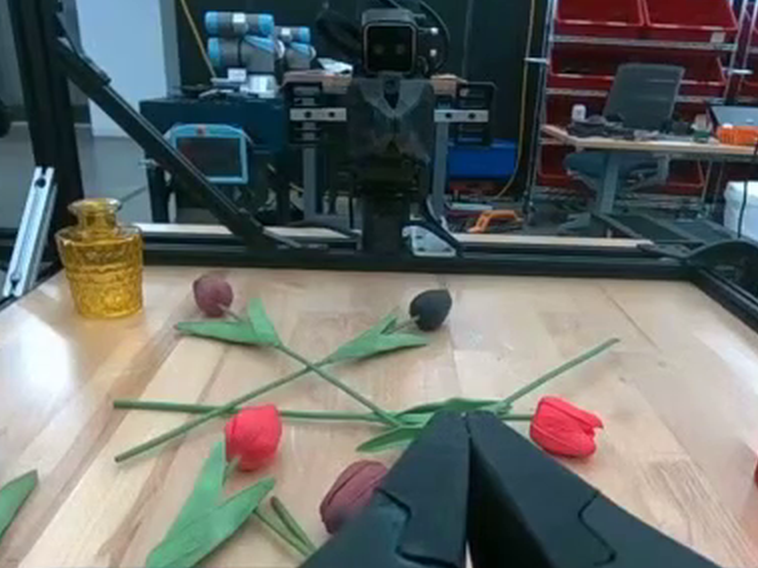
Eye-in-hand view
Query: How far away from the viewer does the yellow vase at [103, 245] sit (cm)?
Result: 57.9 cm
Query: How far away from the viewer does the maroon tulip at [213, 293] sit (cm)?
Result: 60.0 cm
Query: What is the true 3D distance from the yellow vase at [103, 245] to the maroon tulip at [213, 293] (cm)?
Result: 10.5 cm
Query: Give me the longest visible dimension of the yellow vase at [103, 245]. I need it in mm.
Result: 108 mm
